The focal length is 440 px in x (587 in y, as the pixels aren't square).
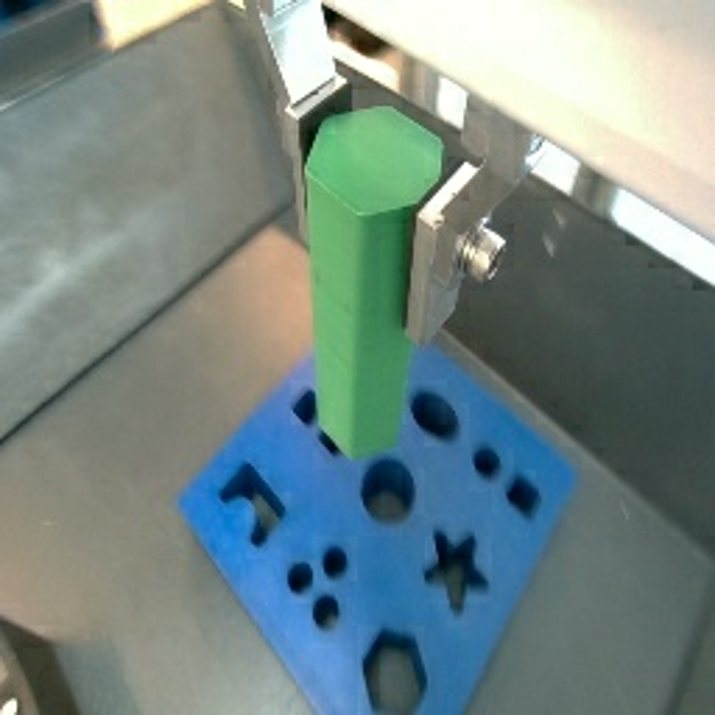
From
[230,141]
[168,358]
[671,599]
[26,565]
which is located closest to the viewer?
[671,599]

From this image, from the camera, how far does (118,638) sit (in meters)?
0.35

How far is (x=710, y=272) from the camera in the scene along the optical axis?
0.32 meters

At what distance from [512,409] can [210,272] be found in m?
0.37

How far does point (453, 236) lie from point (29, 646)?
0.38 m

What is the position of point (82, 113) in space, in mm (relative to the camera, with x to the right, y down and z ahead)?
(-269, -185, 435)

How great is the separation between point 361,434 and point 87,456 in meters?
0.37

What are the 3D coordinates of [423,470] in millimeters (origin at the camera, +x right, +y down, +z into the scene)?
(59, 69, 352)

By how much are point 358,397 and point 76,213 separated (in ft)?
1.41

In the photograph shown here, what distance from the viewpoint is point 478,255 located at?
0.345 ft

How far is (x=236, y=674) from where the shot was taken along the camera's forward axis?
0.33m

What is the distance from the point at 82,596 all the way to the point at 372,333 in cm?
35.9

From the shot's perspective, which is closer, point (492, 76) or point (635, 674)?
point (492, 76)

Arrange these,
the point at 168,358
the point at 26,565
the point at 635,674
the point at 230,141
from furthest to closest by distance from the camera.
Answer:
the point at 230,141, the point at 168,358, the point at 26,565, the point at 635,674

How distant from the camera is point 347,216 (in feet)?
0.37

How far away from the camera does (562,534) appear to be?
37.4 centimetres

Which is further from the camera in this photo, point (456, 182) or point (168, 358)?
point (168, 358)

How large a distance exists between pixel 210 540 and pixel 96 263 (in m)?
0.28

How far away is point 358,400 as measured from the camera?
0.16m

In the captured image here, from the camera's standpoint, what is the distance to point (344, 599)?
30.9 centimetres

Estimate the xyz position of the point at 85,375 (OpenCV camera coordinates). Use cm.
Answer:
(-28.5, 1.5, 46.7)

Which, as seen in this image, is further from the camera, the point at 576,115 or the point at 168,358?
the point at 168,358

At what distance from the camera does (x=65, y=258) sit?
1.478 feet
